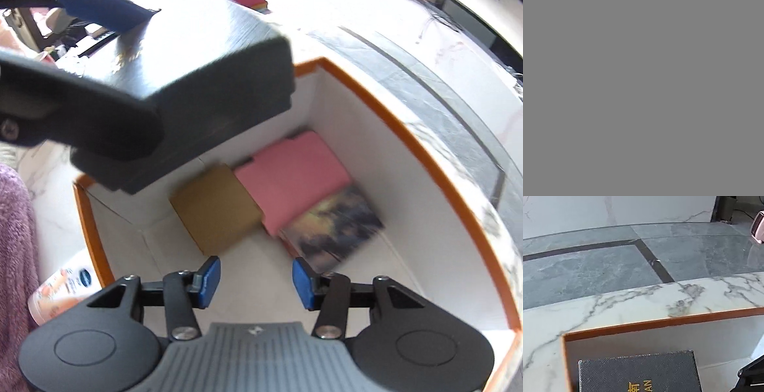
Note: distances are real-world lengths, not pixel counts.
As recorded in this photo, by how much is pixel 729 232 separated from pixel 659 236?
55.8 centimetres

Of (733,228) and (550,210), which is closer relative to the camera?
(550,210)

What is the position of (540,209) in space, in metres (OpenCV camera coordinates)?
(-0.572, -0.494, 1.405)

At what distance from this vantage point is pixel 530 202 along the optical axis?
4.438 feet

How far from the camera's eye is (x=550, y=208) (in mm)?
1427

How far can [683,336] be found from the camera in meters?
0.32

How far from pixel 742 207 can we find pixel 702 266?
1175mm

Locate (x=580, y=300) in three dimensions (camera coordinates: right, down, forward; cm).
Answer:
(-11.3, 1.0, 48.2)

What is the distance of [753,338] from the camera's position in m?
0.37

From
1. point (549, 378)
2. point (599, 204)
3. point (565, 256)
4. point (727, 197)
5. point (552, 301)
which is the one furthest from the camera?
point (727, 197)

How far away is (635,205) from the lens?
162.0 centimetres

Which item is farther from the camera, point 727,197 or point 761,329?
point 727,197

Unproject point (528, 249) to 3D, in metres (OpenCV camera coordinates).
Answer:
(-0.621, -0.263, 1.381)

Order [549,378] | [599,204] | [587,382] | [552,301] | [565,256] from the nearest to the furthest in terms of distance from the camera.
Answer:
[587,382]
[549,378]
[552,301]
[565,256]
[599,204]

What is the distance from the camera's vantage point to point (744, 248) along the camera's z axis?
1.66 metres

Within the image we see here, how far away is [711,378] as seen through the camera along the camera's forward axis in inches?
14.35

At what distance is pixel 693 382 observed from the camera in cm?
13.5

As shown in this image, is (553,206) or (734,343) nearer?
(734,343)

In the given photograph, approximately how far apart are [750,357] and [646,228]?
54.56 inches

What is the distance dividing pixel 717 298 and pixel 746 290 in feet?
0.30

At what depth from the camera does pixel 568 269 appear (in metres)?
1.26

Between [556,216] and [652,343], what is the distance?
1367 mm

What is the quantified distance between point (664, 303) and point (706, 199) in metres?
1.48
